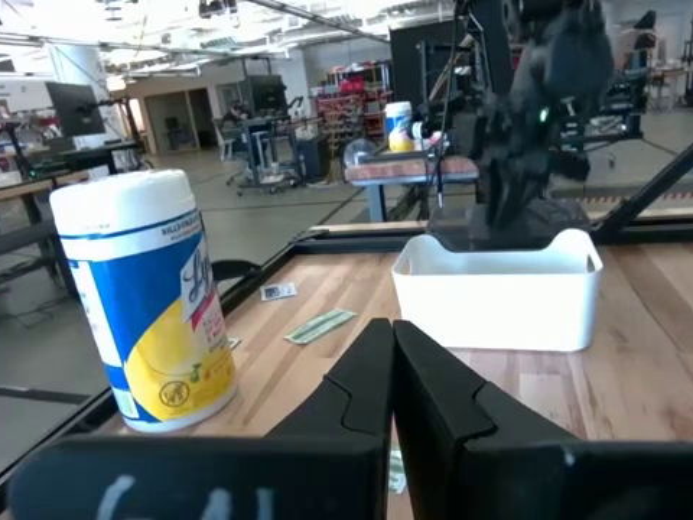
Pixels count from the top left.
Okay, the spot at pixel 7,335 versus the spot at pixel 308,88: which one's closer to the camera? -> spot at pixel 7,335
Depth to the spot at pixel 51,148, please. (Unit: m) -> 2.82
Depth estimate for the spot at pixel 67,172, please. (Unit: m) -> 2.52
